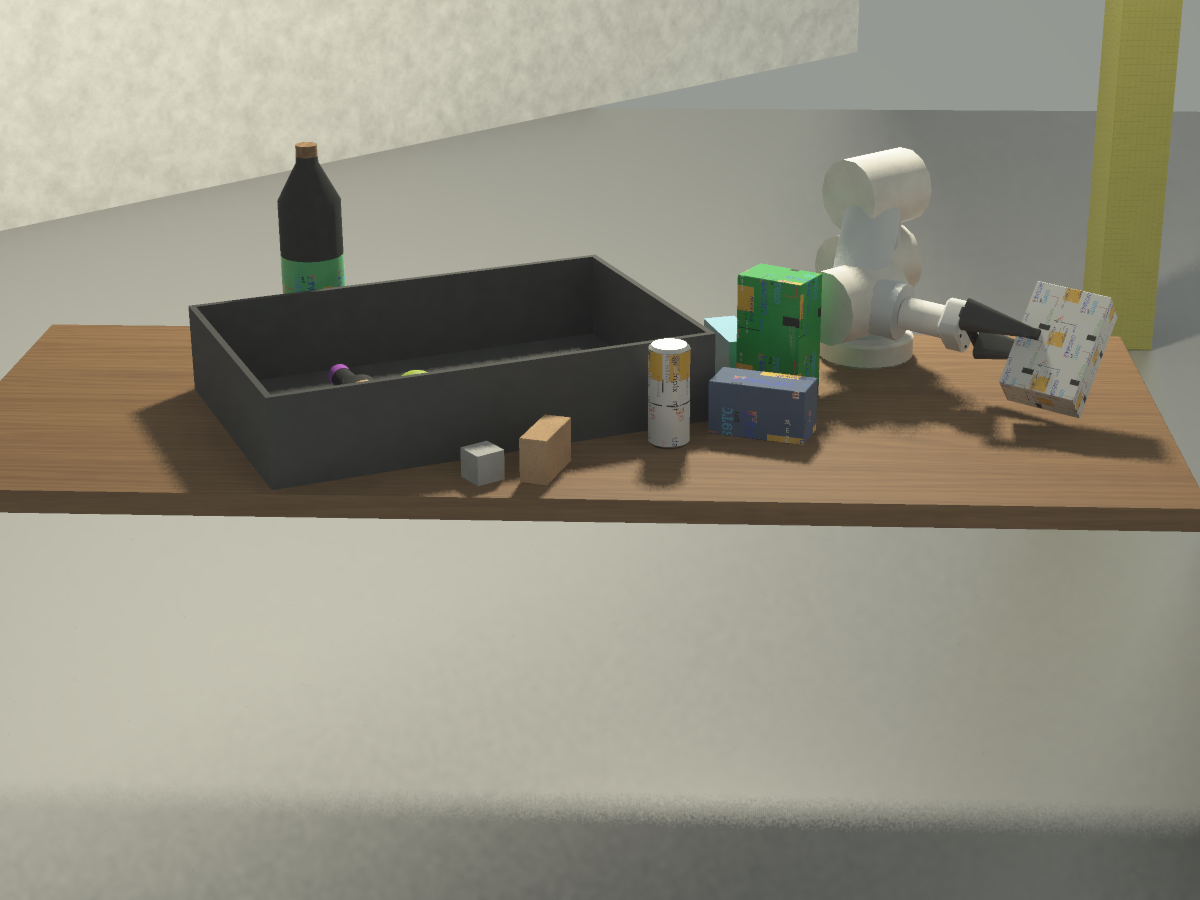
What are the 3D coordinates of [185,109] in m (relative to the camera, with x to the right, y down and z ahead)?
(-1.201, -0.987, 6.362)

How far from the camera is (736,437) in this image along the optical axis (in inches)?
111.69

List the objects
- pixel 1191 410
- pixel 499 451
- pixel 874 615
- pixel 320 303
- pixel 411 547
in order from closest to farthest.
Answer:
pixel 499 451 < pixel 320 303 < pixel 874 615 < pixel 411 547 < pixel 1191 410

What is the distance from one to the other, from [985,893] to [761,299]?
0.85 metres

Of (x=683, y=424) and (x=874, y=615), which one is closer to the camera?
(x=683, y=424)

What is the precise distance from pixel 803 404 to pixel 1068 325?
0.36 metres

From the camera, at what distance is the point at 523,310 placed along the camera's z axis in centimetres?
317.1

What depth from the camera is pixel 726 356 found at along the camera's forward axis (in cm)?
302.1

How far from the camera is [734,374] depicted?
9.343 ft

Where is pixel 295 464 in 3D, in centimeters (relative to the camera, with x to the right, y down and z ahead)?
(-37.2, 1.8, 268.0)

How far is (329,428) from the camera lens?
8.800ft

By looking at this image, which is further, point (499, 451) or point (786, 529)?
point (786, 529)

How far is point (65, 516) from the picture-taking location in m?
4.18

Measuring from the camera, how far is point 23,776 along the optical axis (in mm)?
3262

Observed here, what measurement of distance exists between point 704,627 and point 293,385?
99.5cm

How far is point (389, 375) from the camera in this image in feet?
10.04

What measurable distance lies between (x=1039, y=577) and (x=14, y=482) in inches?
75.74
